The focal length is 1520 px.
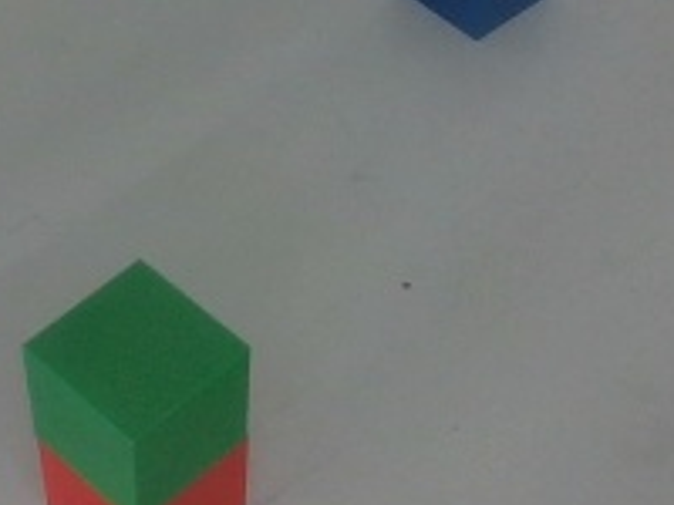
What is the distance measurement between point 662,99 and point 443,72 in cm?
9.8

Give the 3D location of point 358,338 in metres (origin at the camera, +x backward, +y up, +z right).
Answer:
(-0.615, -0.035, 0.009)

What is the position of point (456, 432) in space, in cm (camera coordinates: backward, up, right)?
(-58.7, -6.9, 4.5)

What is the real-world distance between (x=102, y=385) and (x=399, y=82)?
0.989ft

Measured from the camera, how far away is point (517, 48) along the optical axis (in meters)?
0.734

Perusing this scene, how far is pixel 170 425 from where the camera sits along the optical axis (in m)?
0.463

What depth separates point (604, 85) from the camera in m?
0.717

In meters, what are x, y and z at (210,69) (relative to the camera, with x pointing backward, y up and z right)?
(-0.725, 0.087, -0.060)

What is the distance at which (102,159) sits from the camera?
2.233 feet

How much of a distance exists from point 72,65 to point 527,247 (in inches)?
9.21

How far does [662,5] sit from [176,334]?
376mm

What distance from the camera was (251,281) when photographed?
635 millimetres

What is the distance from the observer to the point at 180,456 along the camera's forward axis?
481mm

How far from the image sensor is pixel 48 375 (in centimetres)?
46.4

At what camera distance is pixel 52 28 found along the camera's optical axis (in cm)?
73.7

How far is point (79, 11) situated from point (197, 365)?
0.330m

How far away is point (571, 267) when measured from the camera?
643mm
